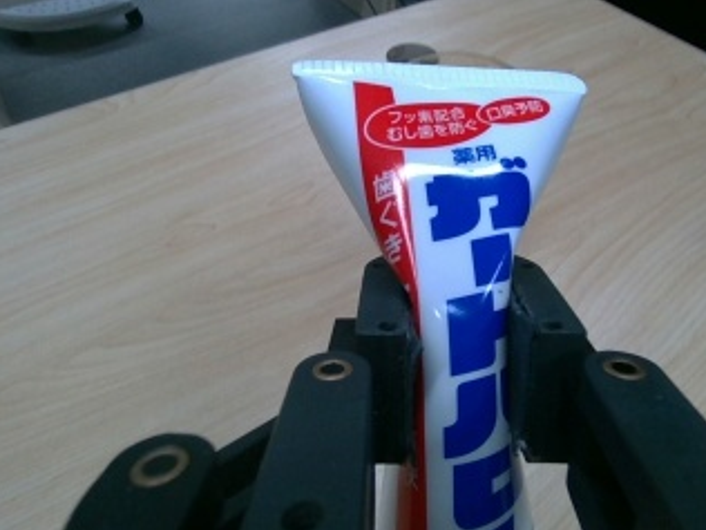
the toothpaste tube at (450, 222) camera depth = 85 millimeters
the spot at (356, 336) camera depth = 78 millimeters
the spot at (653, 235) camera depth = 305 millimeters
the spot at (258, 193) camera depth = 347 millimeters
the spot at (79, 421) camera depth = 253 millimeters
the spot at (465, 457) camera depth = 86 millimeters
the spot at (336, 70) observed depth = 90 millimeters
